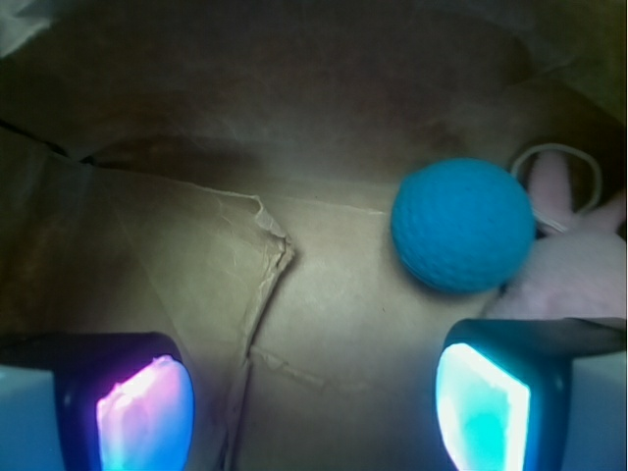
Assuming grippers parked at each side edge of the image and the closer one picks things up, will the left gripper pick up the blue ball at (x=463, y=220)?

no

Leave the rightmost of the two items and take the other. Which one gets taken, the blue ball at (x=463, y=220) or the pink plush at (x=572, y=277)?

the blue ball

